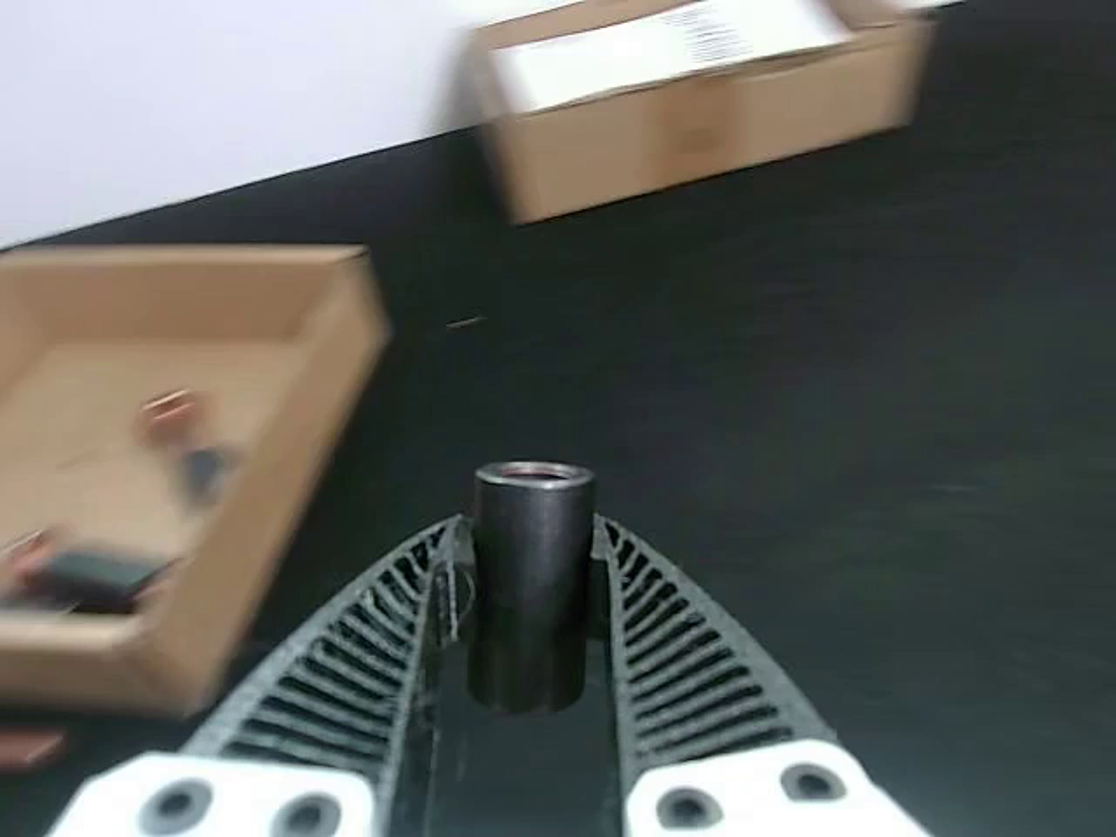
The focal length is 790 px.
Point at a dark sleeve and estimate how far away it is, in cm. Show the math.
Location: (530, 585)
Edge pixels: (475, 586), (590, 589)
Apparent size = √((590 - 475)² + (589 - 586)²) = 115 px
True size ≈ 1.9 cm
Distance = focal length × true size / apparent size = 790 × 1.9 / 115 = 13.1 cm
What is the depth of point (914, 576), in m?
0.217
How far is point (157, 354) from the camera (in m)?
0.333
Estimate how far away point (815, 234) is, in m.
0.333
